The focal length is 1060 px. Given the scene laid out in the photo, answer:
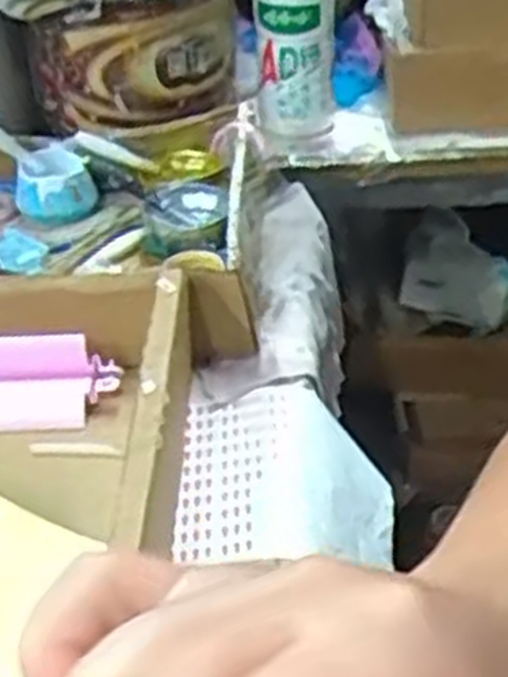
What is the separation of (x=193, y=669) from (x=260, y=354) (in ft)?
1.17

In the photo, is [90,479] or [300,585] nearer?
[300,585]

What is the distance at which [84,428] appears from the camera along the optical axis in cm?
47.7

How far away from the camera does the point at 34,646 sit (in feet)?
0.61

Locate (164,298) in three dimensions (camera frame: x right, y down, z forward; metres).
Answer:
(-0.039, -0.017, 0.469)

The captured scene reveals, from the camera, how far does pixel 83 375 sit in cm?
49.1

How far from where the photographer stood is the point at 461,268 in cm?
94.3

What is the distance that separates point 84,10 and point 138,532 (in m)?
0.37

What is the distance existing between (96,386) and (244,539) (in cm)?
11.0

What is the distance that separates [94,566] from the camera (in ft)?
0.64

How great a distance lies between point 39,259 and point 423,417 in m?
0.42

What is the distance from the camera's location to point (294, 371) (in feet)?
1.67

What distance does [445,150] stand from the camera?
0.69 m

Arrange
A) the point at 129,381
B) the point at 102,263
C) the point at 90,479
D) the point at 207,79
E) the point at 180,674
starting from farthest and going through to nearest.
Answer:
1. the point at 207,79
2. the point at 102,263
3. the point at 129,381
4. the point at 90,479
5. the point at 180,674

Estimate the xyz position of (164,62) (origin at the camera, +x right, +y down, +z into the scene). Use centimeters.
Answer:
(-5.3, -16.2, 64.1)

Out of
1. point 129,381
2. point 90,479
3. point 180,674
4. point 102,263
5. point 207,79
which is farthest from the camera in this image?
point 207,79

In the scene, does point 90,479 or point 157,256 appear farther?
point 157,256

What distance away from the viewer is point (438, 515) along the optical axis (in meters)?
0.96

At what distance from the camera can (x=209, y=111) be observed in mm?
656

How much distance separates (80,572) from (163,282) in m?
0.29

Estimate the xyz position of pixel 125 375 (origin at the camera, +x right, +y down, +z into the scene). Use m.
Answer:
(-0.060, 0.018, 0.498)

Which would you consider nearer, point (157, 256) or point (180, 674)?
point (180, 674)

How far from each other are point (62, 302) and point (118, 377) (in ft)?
0.14
